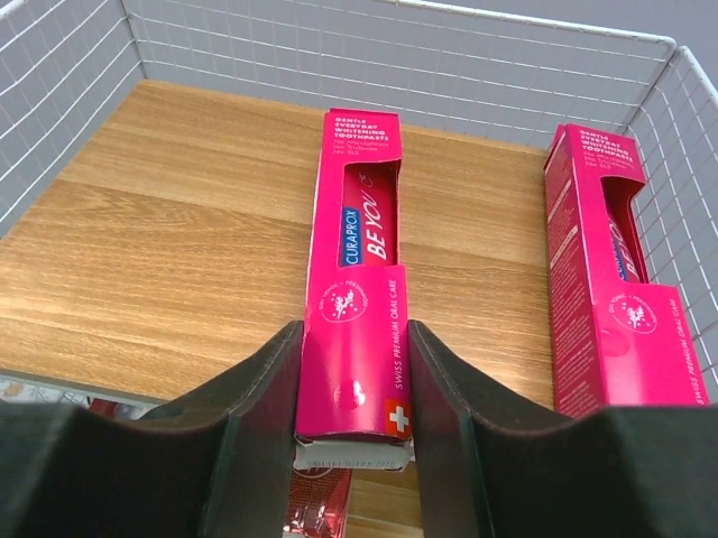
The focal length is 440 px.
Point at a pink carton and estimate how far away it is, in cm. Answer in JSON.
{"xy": [355, 397], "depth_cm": 11.7}
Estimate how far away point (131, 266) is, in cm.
18.8
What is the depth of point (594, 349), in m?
0.148
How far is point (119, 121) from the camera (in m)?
0.244
